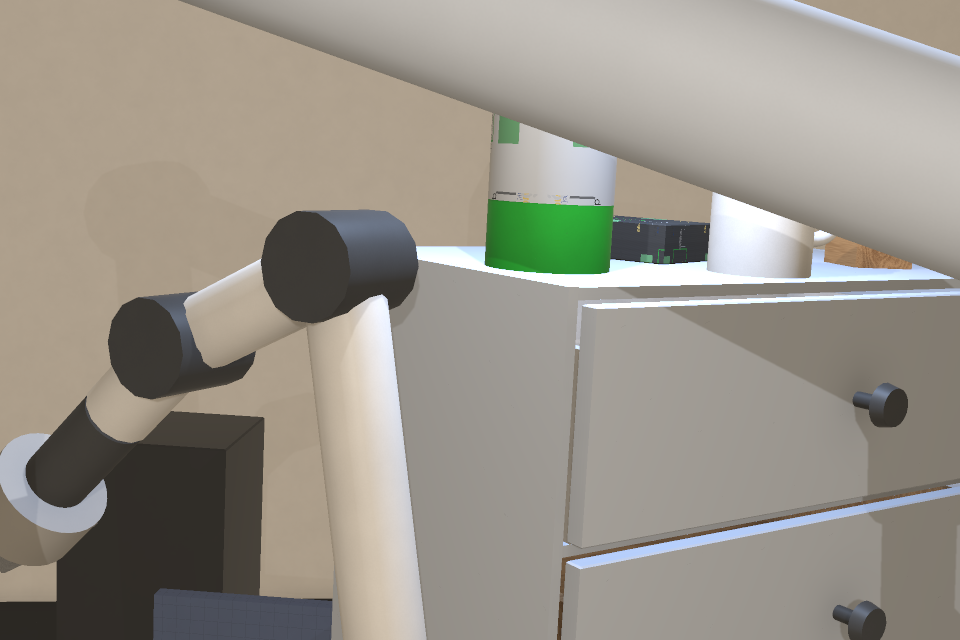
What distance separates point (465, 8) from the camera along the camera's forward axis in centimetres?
35.0

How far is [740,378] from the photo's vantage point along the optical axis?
0.692 meters

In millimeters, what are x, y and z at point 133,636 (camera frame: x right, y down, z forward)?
(-820, 749, 2868)

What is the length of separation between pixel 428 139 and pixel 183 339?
9.840 ft

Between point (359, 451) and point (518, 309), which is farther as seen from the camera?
point (518, 309)

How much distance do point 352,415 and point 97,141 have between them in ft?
10.058

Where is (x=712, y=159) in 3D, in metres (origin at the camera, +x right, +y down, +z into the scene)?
(0.067, -0.047, 0.352)

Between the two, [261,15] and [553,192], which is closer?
[261,15]

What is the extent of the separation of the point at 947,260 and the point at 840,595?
0.475 meters

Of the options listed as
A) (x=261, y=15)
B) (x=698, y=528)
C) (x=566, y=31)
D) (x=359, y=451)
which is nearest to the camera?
(x=566, y=31)

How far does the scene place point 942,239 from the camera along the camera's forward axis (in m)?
0.344

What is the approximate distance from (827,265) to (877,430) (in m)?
0.152

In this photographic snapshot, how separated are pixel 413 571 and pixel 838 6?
3505 millimetres

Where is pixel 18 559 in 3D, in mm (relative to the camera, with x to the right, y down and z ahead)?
(-284, 148, 747)

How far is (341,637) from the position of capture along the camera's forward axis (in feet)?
2.758

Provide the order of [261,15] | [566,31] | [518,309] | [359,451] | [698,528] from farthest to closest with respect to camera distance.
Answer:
[698,528]
[518,309]
[359,451]
[261,15]
[566,31]

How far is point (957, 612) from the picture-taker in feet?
2.805

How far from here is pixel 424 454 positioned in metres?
0.744

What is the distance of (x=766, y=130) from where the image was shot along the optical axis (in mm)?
341

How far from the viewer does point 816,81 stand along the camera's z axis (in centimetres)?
33.8

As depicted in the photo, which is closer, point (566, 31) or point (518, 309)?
point (566, 31)

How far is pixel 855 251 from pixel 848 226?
0.541 m

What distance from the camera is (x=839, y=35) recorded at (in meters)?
0.344
